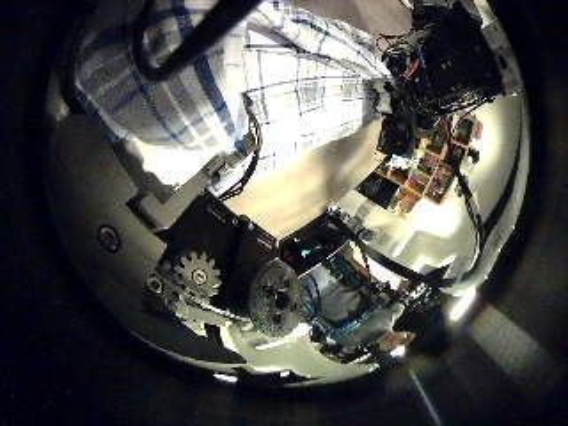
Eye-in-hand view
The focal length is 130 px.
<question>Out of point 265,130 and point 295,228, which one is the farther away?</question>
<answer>Point 295,228.</answer>
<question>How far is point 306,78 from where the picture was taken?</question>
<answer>14.9 cm.</answer>
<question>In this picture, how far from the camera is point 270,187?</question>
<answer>21.6 cm.</answer>
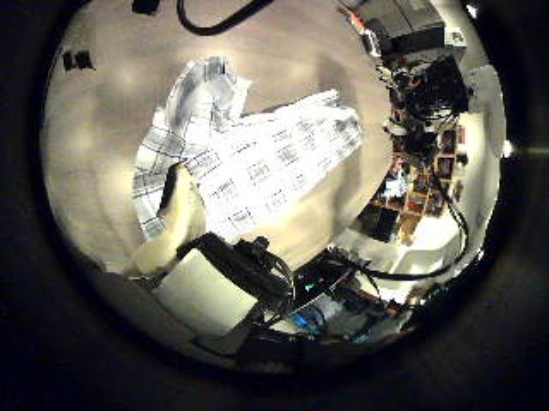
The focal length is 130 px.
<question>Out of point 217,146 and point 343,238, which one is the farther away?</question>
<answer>Point 343,238.</answer>
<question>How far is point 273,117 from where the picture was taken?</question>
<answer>23.2 cm.</answer>
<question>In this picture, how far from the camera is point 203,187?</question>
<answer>17.2 cm.</answer>
